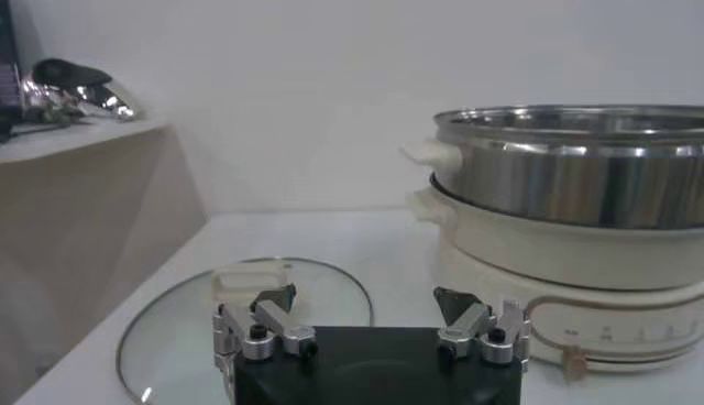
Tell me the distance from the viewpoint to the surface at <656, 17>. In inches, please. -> 25.3 inches
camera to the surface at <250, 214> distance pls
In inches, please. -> 30.7 inches
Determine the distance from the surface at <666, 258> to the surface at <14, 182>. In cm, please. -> 108.7 centimeters
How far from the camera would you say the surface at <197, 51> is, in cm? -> 67.8 centimeters
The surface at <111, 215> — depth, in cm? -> 79.1 centimeters
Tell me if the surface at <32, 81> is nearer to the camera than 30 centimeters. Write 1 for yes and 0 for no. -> 0
